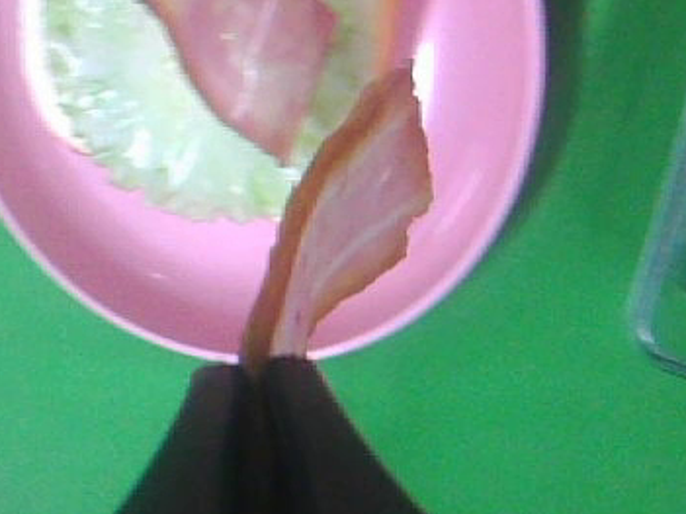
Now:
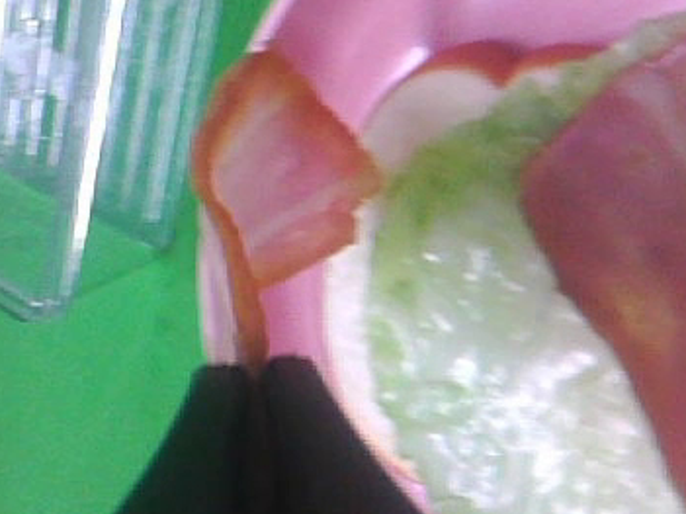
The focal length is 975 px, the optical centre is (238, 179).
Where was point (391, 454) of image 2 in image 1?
[72, 138]
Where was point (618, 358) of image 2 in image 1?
[162, 26]
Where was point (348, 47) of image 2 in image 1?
out of view
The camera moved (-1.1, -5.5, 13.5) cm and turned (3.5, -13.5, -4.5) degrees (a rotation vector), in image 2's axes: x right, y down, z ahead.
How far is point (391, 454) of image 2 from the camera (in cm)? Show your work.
Same point in image 1: (72, 138)
Lens distortion: small
Corrected for the turn = (72, 138) rotated by (-3.5, 13.5, 4.5) degrees = (305, 194)
Shift in y = 194 - 454 = -260 px
Pixels from centre = 194 - 179 = 15 px
Depth = (focal length × move down - pixels from centre × move ahead) / shift = (975 × (-5.5) - 15 × 13.5) / (-260) = (-5362.5 - 202.5) / (-260) = -5565 / (-260) = 21.4 cm
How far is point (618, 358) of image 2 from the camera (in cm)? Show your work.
Same point in image 1: (162, 26)
Lens distortion: small
Corrected for the turn = (162, 26) rotated by (-3.5, 13.5, 4.5) degrees = (403, 89)
Shift in y = 89 - 358 = -269 px
Pixels from centre = 89 - 179 = -90 px
Depth = (focal length × move down - pixels from centre × move ahead) / shift = (975 × (-5.5) - (-90) × 13.5) / (-269) = (-5362.5 - (-1215)) / (-269) = -4147.5 / (-269) = 15.4 cm
